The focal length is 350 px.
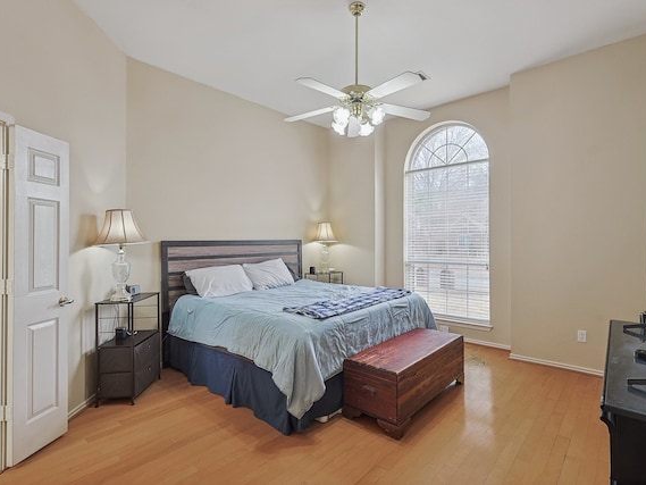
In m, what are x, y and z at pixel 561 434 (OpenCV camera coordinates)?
(1.65, 1.32, 2.35)

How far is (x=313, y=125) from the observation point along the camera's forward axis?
560 cm

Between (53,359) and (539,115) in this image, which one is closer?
(53,359)

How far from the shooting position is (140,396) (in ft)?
10.0

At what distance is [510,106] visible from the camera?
12.7 feet

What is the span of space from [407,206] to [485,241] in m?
1.24

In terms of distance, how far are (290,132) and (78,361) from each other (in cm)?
382

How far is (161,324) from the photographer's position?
12.3 feet

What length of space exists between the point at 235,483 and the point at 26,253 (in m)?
1.92

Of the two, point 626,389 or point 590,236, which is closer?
point 626,389

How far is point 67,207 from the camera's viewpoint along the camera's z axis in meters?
2.61

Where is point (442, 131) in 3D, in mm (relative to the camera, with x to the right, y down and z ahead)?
(1681, -1564, 4828)

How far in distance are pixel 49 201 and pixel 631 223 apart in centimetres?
480

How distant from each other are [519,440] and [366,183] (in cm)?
378

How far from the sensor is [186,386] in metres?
3.31

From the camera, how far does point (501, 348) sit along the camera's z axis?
4204 mm

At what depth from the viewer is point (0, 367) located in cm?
216

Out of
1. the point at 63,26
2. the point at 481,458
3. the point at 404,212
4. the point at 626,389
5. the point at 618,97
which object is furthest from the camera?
the point at 404,212

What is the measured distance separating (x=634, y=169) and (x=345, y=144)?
3626 millimetres

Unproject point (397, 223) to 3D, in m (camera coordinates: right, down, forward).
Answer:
(1.13, -0.29, 5.20)

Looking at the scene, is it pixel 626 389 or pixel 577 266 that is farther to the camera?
pixel 577 266

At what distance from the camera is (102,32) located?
3.10 metres

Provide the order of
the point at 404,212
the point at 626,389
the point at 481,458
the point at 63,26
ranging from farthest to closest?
the point at 404,212
the point at 63,26
the point at 481,458
the point at 626,389
